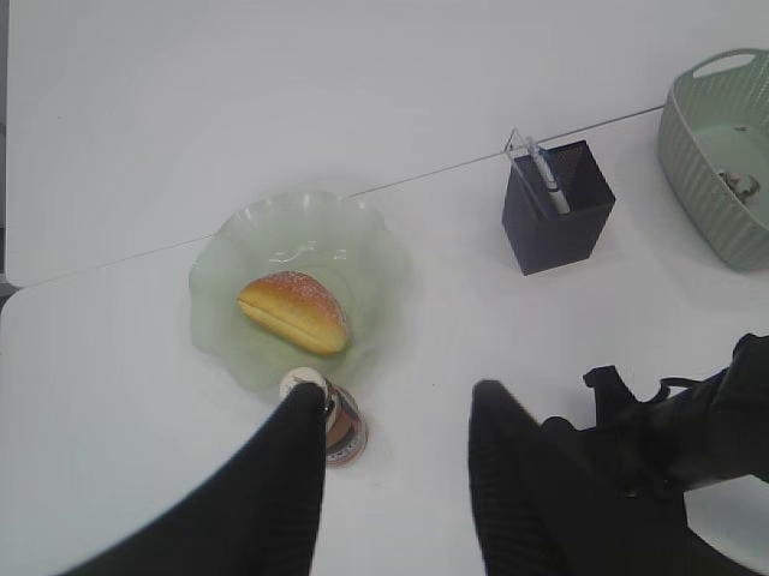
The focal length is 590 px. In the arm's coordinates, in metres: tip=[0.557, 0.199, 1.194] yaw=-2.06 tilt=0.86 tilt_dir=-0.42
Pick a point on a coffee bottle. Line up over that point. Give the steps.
Coffee bottle: pixel (343, 432)
Spot straight below the gripper: (428, 545)
Offset right in the image ≈ -0.063 m
Offset up in the image ≈ 0.074 m
Image right, in the arm's axes = (cos(yaw), sin(yaw)) = (cos(-2.06), sin(-2.06)) = (-0.470, -0.883)
Image up, in the arm's axes = (-sin(yaw), cos(yaw)) = (0.883, -0.470)
Move = offset right × image right + offset up × image up = -0.063 × (-0.470, -0.883) + 0.074 × (0.883, -0.470) = (0.095, 0.021) m
New position = tip + move = (0.557, 0.199) + (0.095, 0.021) = (0.652, 0.220) m
Length of the move = √(0.095² + 0.021²) = 0.097 m
Already lined up (within 0.02 m)? 0.097 ≥ 0.02, so no
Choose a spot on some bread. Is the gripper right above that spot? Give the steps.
Bread: pixel (293, 313)
Spot straight below the gripper: (428, 545)
Offset right in the image ≈ -0.119 m
Offset up in the image ≈ 0.190 m
Image right, in the arm's axes = (cos(yaw), sin(yaw)) = (cos(-2.06), sin(-2.06)) = (-0.470, -0.883)
Image up, in the arm's axes = (-sin(yaw), cos(yaw)) = (0.883, -0.470)
Move = offset right × image right + offset up × image up = -0.119 × (-0.470, -0.883) + 0.190 × (0.883, -0.470) = (0.224, 0.016) m
New position = tip + move = (0.557, 0.199) + (0.224, 0.016) = (0.781, 0.215) m
Length of the move = √(0.224² + 0.016²) = 0.225 m
Lined up (within 0.02 m)? 0.225 ≥ 0.02, so no
